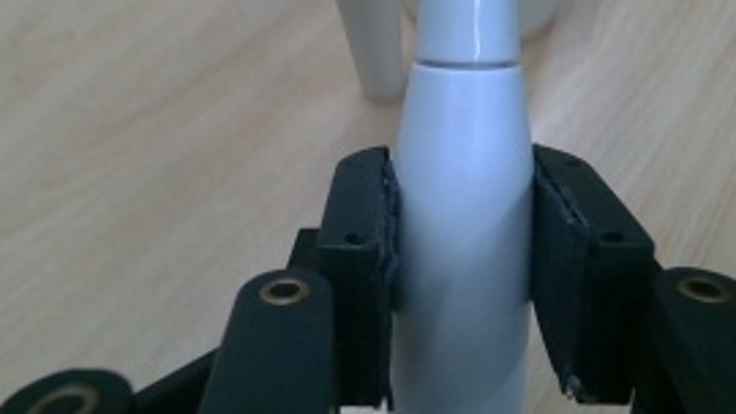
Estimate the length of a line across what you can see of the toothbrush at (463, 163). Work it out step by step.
Real size ≈ 2.1 cm
Opposite edges: (396, 161), (529, 165)
Size in pixels = √((529 − 396)² + (165 − 161)²) = 133 px
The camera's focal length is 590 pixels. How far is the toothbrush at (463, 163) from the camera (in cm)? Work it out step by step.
Depth = focal length × real size / size in pixels = 590 × 2.1 / 133 = 9.3 cm
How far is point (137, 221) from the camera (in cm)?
22.7
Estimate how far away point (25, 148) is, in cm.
24.2
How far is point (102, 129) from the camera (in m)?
0.244
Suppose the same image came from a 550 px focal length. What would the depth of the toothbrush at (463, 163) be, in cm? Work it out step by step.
Depth = focal length × real size / size in pixels = 550 × 2.1 / 133 = 8.7 cm
